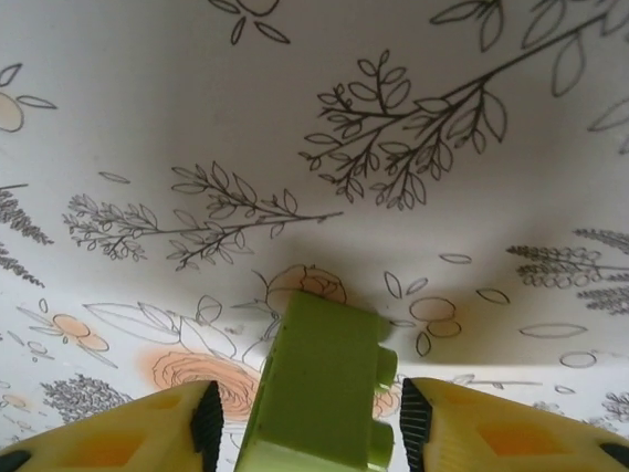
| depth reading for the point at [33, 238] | 96 mm |
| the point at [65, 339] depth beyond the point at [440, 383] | 40 mm |
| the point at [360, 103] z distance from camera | 61 mm |
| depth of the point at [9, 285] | 111 mm |
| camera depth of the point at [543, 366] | 92 mm |
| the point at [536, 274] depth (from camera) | 76 mm |
